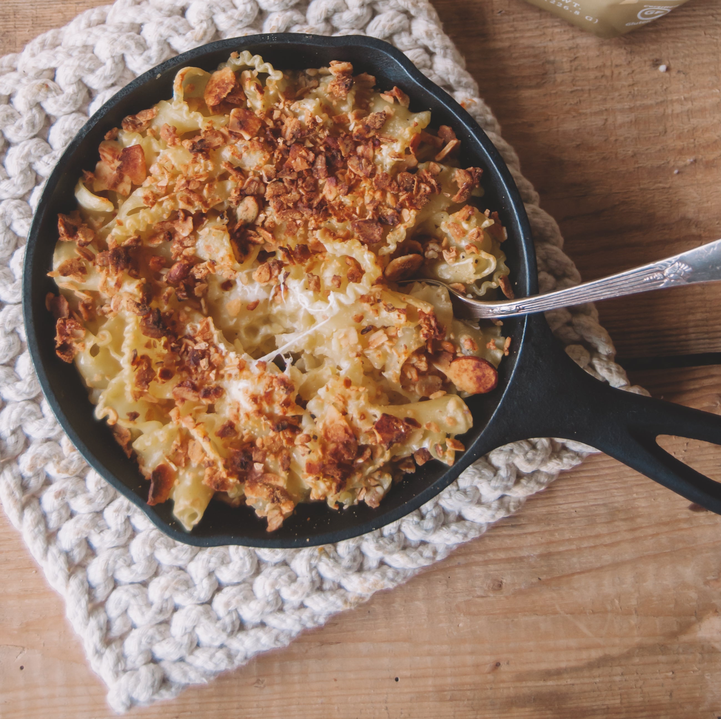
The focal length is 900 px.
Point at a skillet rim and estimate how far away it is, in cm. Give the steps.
Pixel: (512, 217)
Edge pixels: (174, 538), (404, 58)
Apparent span = √((404 - 174)² + (538 - 58)²) = 532 px
Physical span ≈ 21.2 cm
Distance = focal length × physical span / apparent span = 900 × 21.2 / 532 = 35.9 cm
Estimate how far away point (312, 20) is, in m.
0.410
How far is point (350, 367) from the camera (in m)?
0.355
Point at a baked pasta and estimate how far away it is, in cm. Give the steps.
Pixel: (277, 290)
Edge pixels: (267, 63), (285, 517)
Apparent span = √((285 - 267)² + (517 - 63)²) = 454 px
Physical span ≈ 18.5 cm
Distance = focal length × physical span / apparent span = 900 × 18.5 / 454 = 36.7 cm
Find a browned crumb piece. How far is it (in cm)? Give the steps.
Pixel: (472, 374)
Edge pixels: (447, 368), (497, 381)
Apparent span = √((497 - 447)² + (381 - 368)²) = 52 px
Physical span ≈ 2.1 cm
Distance = focal length × physical span / apparent span = 900 × 2.1 / 52 = 36.3 cm
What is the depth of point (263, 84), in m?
0.378
